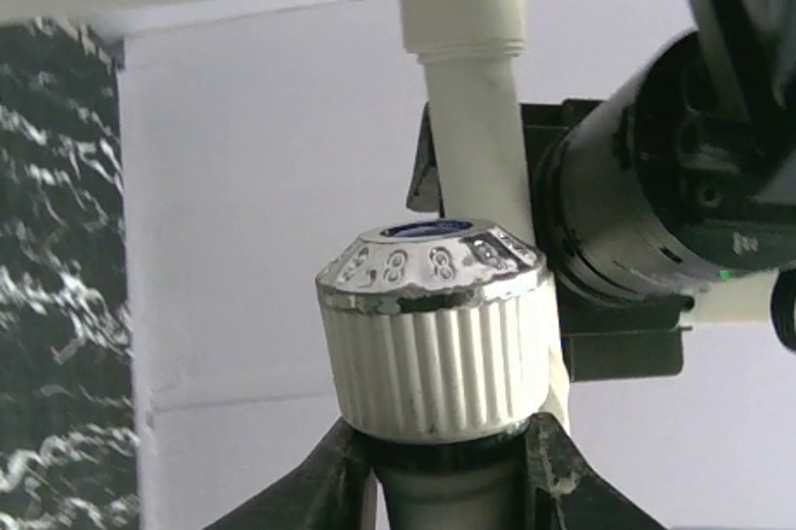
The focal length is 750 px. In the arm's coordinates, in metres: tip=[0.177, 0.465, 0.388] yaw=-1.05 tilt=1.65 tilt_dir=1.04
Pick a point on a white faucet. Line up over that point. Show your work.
White faucet: pixel (436, 354)
Spot straight below the gripper: left of the image
Error right in the image ≈ -0.027 m (measured parallel to the ground, though from here the point appears right of the landing spot)
Error up in the image ≈ -0.032 m
Image right, in the arm's axes = (cos(yaw), sin(yaw)) = (cos(-1.05), sin(-1.05)) = (0.498, -0.867)
Image up, in the arm's axes = (-sin(yaw), cos(yaw)) = (0.867, 0.498)
Move = error right × image right + error up × image up = -0.027 × (0.498, -0.867) + (-0.032) × (0.867, 0.498) = (-0.041, 0.007) m
Goal = tip + move = (0.177, 0.465) + (-0.041, 0.007) = (0.136, 0.472) m
Length of the move = √((-0.041)² + 0.007²) = 0.042 m
Lined up before the move (within 0.02 m)? 0.042 ≥ 0.02, so no
